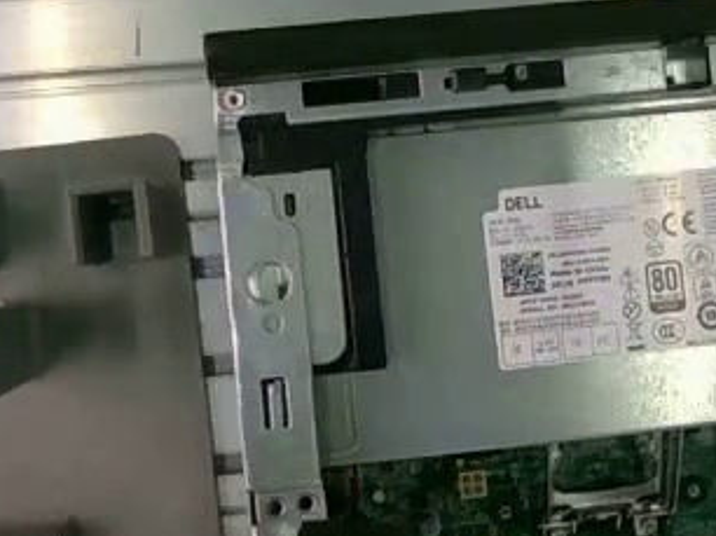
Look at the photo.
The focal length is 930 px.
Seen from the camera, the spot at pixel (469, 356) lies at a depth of 224 millimeters.
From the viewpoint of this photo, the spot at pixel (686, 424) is 230 millimeters away.
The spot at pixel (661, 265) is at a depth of 228 millimeters.
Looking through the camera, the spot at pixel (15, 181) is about 361 millimeters away.
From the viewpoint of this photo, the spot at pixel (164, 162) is 367 millimeters away.
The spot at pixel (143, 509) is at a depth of 369 millimeters.
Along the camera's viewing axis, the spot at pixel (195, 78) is 374 millimeters out.
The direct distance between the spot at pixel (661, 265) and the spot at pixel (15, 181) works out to 250 millimeters.
